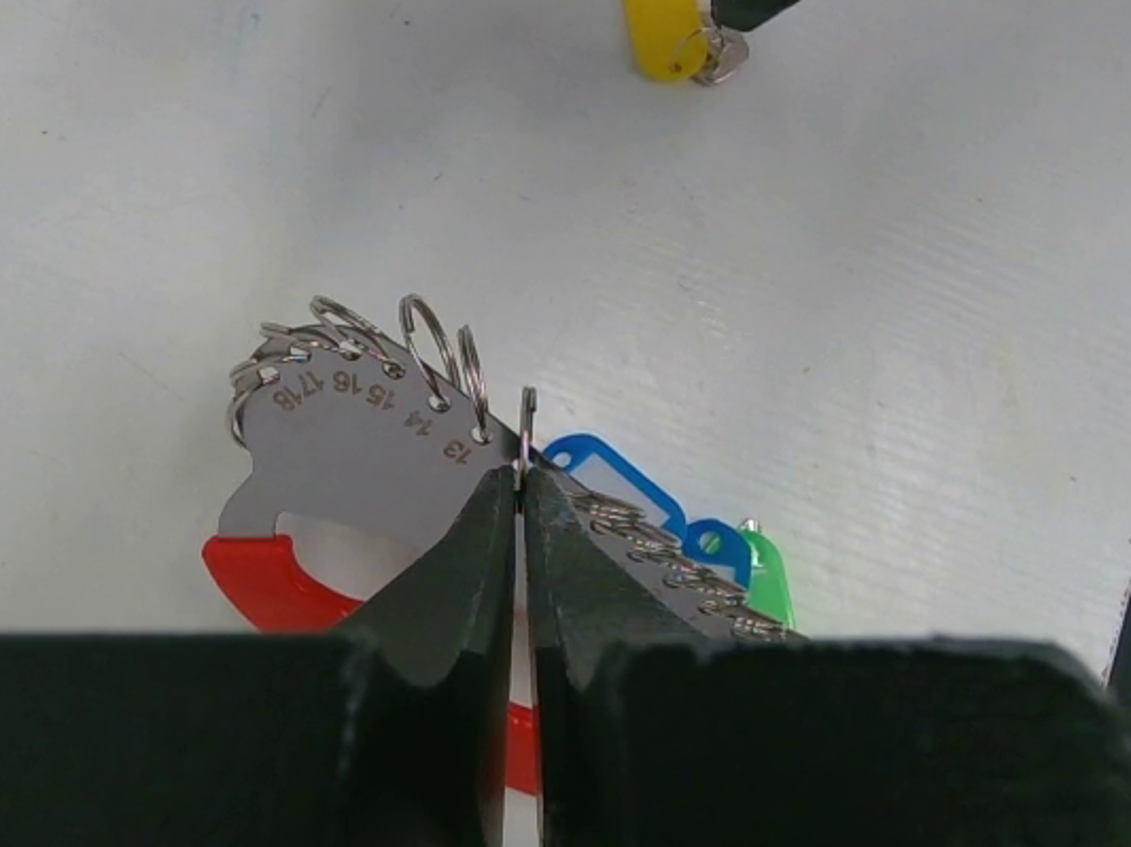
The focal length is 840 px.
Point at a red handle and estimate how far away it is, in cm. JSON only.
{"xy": [257, 572], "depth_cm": 18.3}
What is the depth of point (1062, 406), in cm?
23.5
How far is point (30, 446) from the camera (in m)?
0.22
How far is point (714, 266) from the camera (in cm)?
24.1
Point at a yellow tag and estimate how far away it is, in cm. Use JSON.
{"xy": [663, 20], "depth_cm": 25.2}
